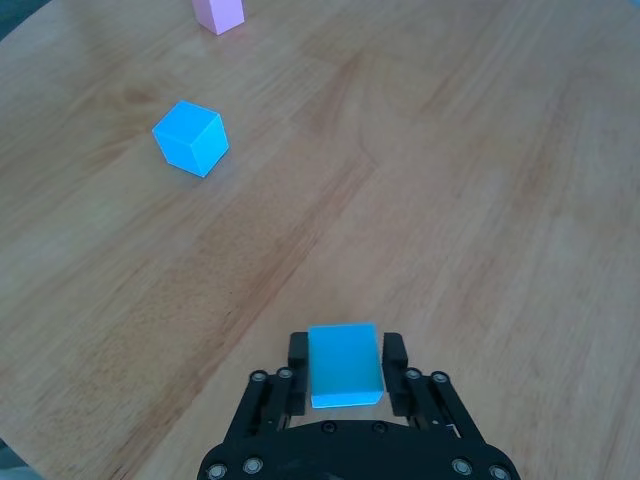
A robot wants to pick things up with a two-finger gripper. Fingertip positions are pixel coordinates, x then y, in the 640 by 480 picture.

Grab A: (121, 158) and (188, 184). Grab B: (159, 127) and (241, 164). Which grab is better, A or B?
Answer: B

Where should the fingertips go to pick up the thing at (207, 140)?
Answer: [[154, 186], [231, 116]]

